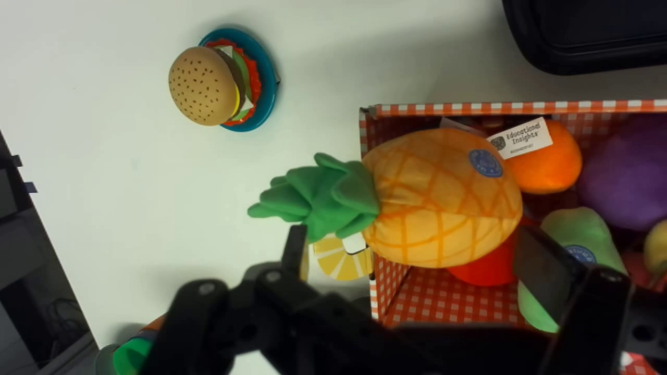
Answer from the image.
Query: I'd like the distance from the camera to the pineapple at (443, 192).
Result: 7.8in
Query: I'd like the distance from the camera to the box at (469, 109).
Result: 8.7in
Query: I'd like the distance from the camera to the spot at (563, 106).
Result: 8.1in
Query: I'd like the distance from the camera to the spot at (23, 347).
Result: 80.4in
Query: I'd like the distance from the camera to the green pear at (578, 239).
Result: 10.2in
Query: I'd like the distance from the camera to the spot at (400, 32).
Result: 12.2in
